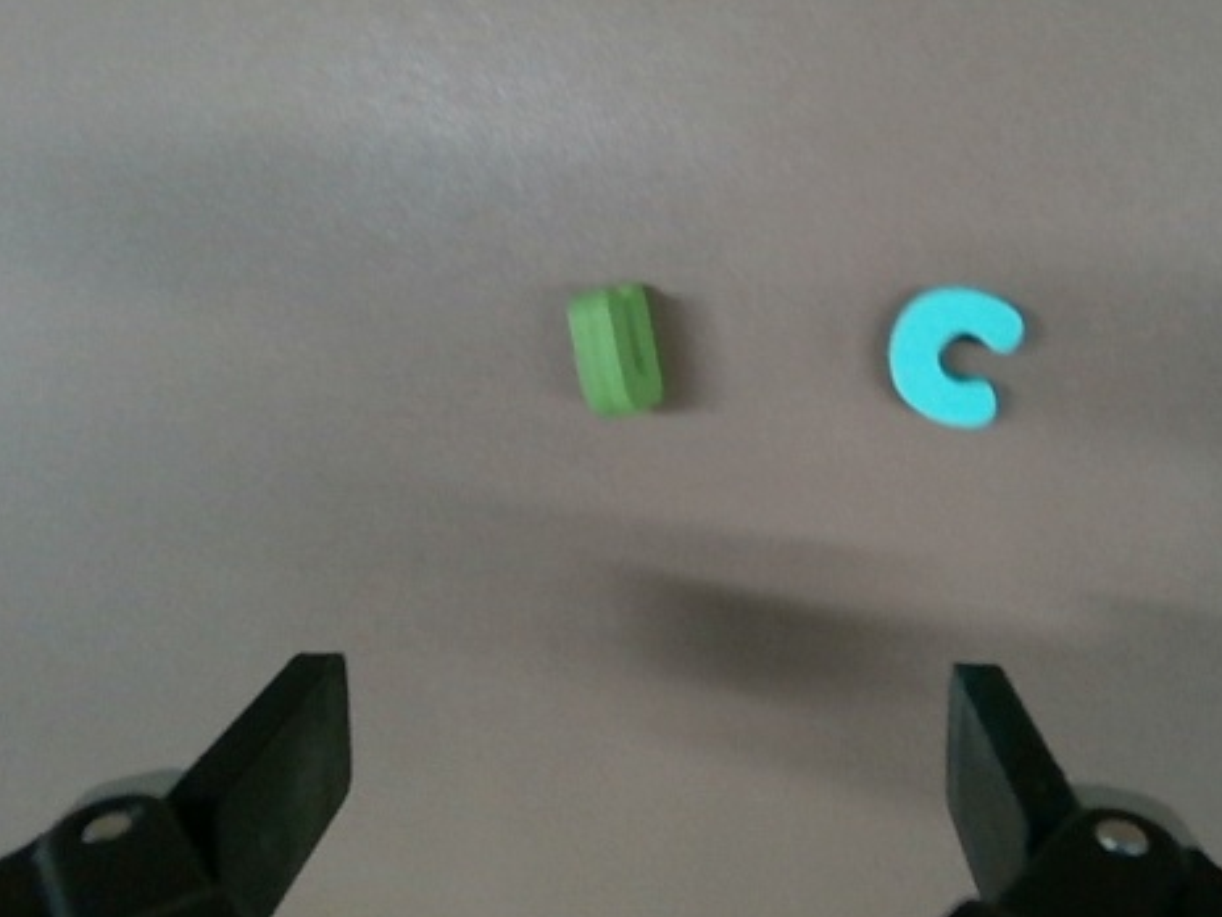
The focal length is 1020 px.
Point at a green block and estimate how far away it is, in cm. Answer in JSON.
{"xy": [614, 346], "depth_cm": 18.4}
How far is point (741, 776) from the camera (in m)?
0.210
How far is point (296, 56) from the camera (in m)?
0.215
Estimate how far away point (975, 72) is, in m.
0.187
